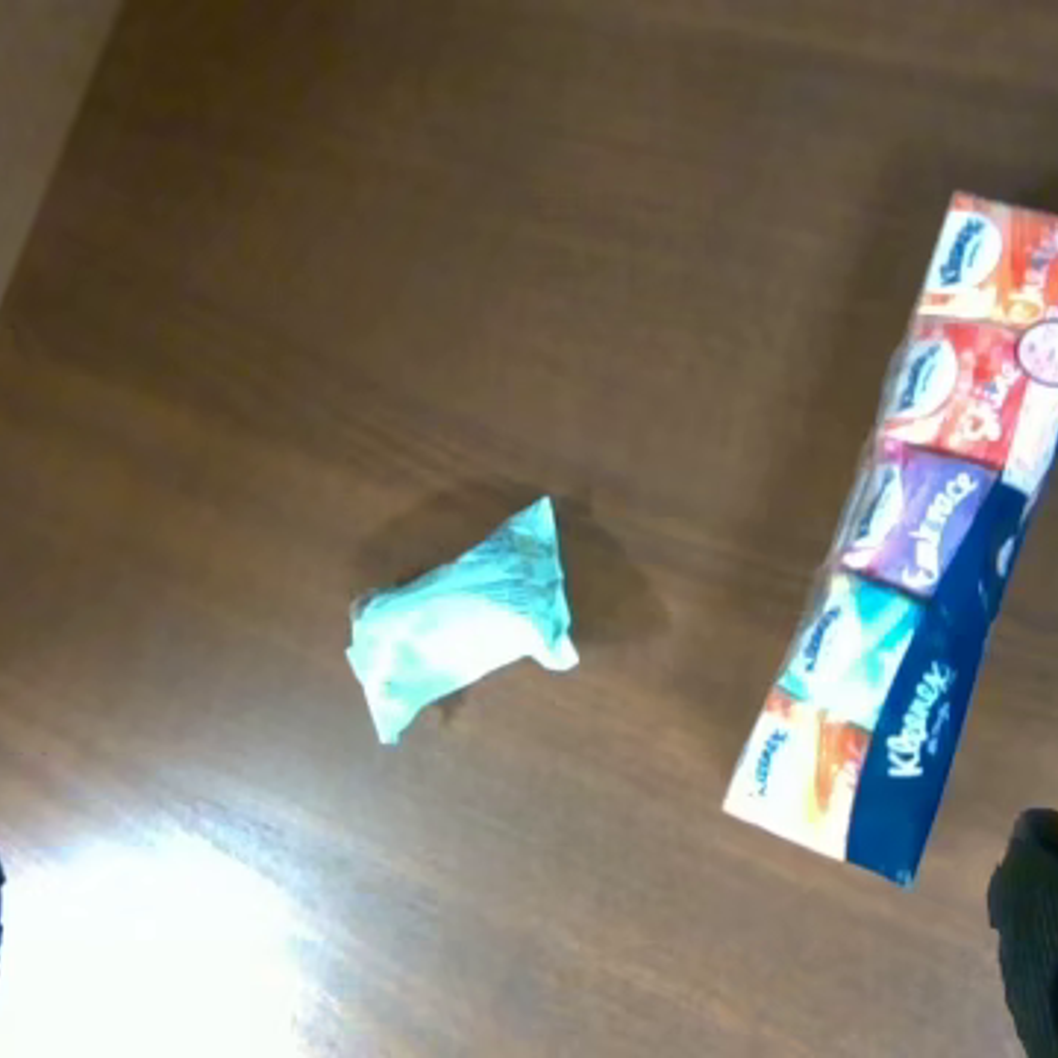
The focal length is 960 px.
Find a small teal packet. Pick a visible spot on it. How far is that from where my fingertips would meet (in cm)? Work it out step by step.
Where the fingertips would meet: pixel (524, 869), depth ~ 9.5 cm
Small teal packet: pixel (477, 615), depth ~ 43.0 cm
Forward = object depth - fingertip depth = 43.0 - 9.5 = 33.5 cm
Right of the fingertips ~ -2.4 cm
Down from the fingertips ~ 0.4 cm
Straight-line distance = sqrt(forward**2 + right**2 + down**2) = sqrt(33.5**2 + (-2.4)**2 + 0.4**2) = 33.6 cm
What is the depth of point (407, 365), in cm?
50.9
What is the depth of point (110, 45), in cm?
61.2
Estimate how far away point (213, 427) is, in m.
0.539
